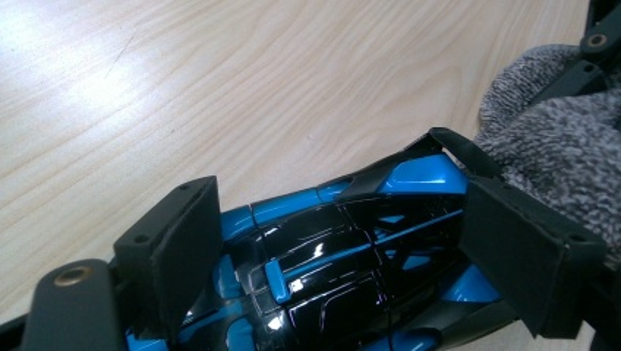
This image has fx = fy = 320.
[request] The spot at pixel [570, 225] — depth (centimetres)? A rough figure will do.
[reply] Around 6cm.
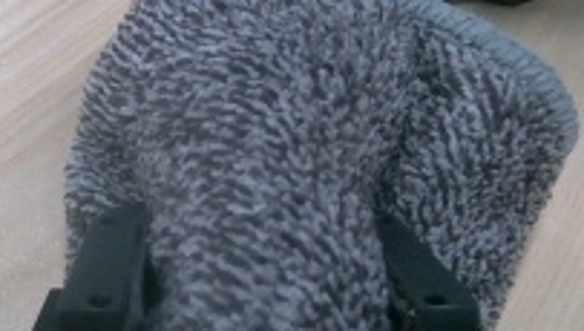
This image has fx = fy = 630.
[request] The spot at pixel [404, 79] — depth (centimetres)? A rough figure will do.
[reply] Around 10cm.
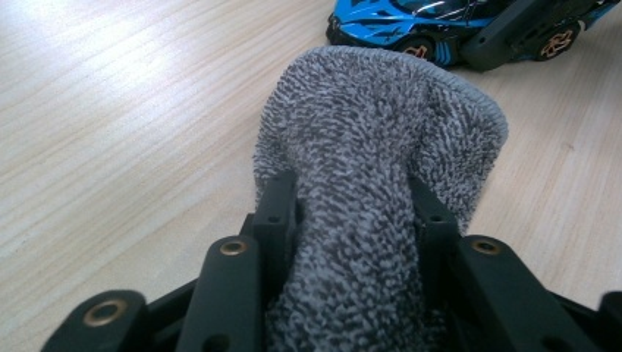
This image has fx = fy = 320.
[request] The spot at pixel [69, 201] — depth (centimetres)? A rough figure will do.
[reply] Around 12cm.
